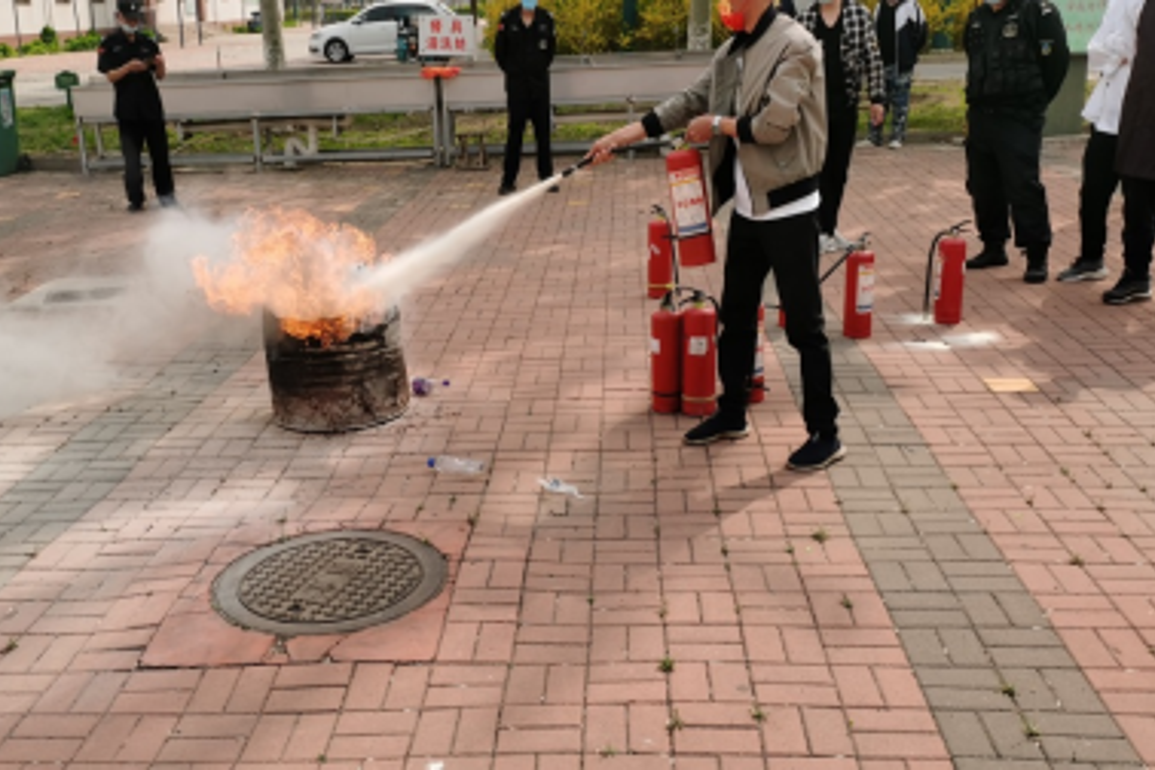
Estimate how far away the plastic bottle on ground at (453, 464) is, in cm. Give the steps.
Opposite edges: (426, 462), (486, 469)
True size ≈ 27.6 cm
Apparent size = √((486 - 426)² + (469 - 462)²) = 60 px
Focal length ≈ 1190 px
Distance from the camera = focal length × true size / apparent size = 1190 × 27.6 / 60 = 547.4 cm
